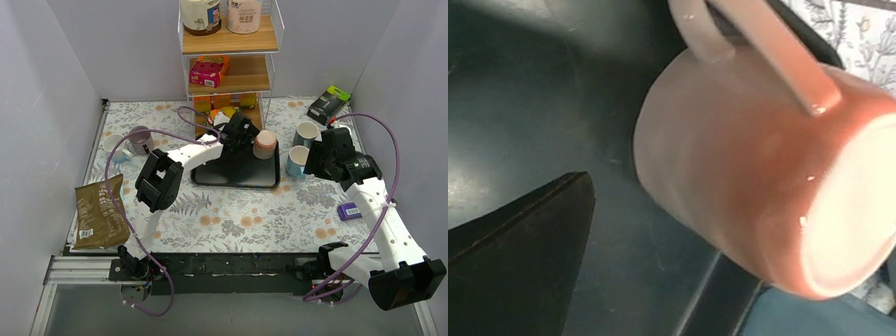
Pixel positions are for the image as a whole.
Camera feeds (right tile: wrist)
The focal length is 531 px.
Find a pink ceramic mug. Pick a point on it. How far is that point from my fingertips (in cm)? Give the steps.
Where the fingertips would meet: at (745, 189), depth ~ 14.9 cm
Pink ceramic mug: at (775, 188), depth ~ 16.5 cm
Ahead = object depth - fingertip depth = 16.5 - 14.9 = 1.6 cm
Right of the fingertips ~ 0.9 cm
Down from the fingertips ~ 0.2 cm
Total distance = sqrt(ahead**2 + right**2 + down**2) = sqrt(1.6**2 + 0.9**2 + 0.2**2) = 1.8 cm
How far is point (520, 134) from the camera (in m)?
0.19
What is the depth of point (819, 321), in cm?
28.4
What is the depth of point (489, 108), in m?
0.18
